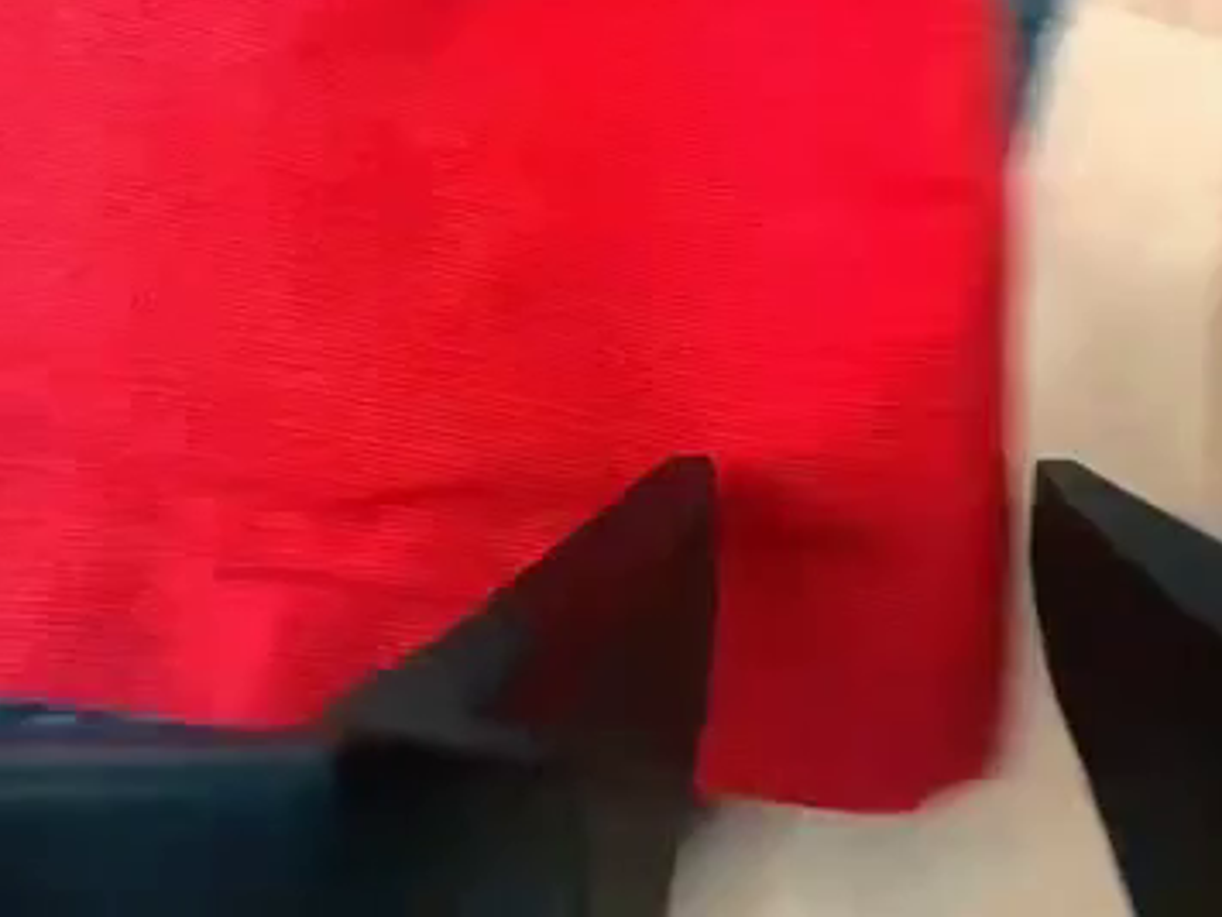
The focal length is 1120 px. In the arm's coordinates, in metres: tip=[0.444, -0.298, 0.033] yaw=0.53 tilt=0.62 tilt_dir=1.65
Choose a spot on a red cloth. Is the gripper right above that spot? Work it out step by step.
Red cloth: at (331, 56)
Where the gripper would land: (863, 505)
Error right in the image ≈ -0.054 m
Error up in the image ≈ 0.043 m
Image right, in the arm's axes = (cos(yaw), sin(yaw)) = (cos(0.53), sin(0.53)) = (0.863, 0.506)
Image up, in the arm's axes = (-sin(yaw), cos(yaw)) = (-0.506, 0.863)
Move = error right * image right + error up * image up = -0.054 * (0.863, 0.506) + 0.043 * (-0.506, 0.863) = (-0.068, 0.010) m
Goal = tip + move = (0.444, -0.298) + (-0.068, 0.010) = (0.376, -0.288) m
Distance to move = sqrt((-0.068)^2 + 0.010^2) = 0.069 m
Lined up (within 0.02 m)? 0.069 >= 0.02, so no
